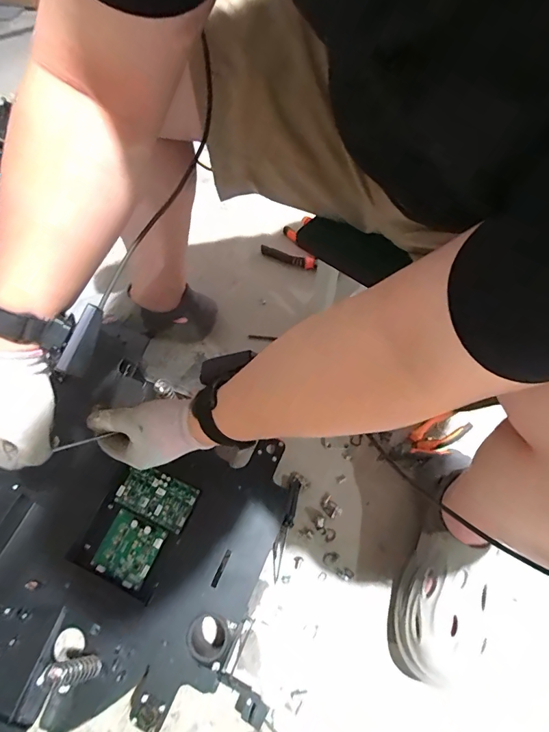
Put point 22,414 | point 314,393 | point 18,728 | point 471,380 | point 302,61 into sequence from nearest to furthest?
point 471,380, point 314,393, point 22,414, point 302,61, point 18,728

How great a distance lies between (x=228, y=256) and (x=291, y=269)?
15.2 cm

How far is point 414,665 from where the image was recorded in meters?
0.48

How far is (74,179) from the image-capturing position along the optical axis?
13.23 inches

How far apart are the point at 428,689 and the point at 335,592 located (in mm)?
152

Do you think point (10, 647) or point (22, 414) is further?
point (10, 647)

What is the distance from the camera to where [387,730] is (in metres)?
0.49

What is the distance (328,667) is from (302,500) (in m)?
0.21

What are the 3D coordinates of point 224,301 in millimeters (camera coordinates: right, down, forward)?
(-111, -142, 877)

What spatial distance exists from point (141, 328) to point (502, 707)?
786 millimetres

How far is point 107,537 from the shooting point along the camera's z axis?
0.56 m

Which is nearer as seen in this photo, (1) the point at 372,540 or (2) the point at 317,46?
(2) the point at 317,46

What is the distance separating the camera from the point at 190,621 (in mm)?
495

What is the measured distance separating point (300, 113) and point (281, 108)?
2.1 centimetres

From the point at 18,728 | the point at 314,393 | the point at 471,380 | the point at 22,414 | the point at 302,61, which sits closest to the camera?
the point at 471,380

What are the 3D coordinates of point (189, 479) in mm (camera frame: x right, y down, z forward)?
(-125, 166, 586)

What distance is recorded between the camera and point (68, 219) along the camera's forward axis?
350 millimetres

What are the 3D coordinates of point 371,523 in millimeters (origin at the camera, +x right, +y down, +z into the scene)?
(152, 247, 626)

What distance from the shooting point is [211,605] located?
502 millimetres

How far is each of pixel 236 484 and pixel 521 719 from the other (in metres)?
0.45

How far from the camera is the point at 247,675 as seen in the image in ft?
1.71

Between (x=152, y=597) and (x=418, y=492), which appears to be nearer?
(x=152, y=597)

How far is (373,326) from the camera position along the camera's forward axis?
0.26 metres
